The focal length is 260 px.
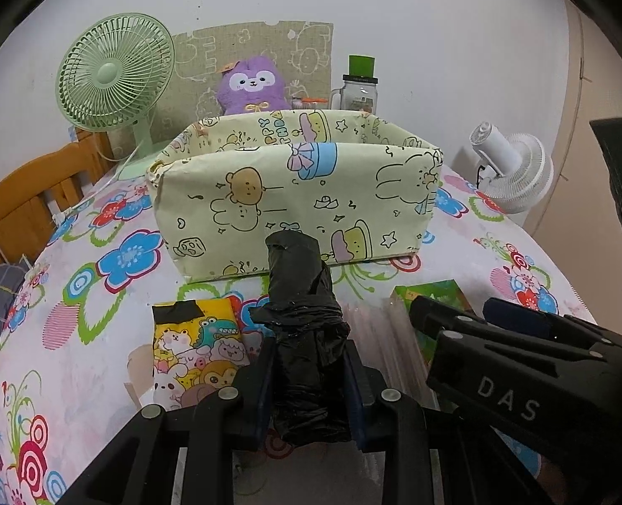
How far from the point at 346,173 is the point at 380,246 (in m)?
0.071

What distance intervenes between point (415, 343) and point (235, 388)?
0.107 metres

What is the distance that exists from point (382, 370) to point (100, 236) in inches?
13.32

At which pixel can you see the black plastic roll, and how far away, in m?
[304, 321], 0.103 m

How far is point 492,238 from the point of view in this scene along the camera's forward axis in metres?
0.247

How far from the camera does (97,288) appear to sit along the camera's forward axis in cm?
17.9

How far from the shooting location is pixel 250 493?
0.266ft

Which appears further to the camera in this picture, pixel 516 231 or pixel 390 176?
pixel 516 231

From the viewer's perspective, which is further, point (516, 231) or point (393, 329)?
point (516, 231)

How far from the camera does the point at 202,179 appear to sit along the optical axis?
0.418 feet

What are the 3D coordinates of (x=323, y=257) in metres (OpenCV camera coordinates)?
(0.009, 0.004, 0.189)

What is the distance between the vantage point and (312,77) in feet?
1.666

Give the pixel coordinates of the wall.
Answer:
(429,49)

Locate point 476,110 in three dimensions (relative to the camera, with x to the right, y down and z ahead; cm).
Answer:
(53.1, -47.8, 61.5)

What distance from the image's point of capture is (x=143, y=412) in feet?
0.183

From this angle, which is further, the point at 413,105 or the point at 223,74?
the point at 413,105

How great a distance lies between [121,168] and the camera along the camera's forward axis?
0.378 m

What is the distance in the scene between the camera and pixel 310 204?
155 mm

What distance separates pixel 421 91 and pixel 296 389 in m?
0.764

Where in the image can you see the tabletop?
(94, 296)
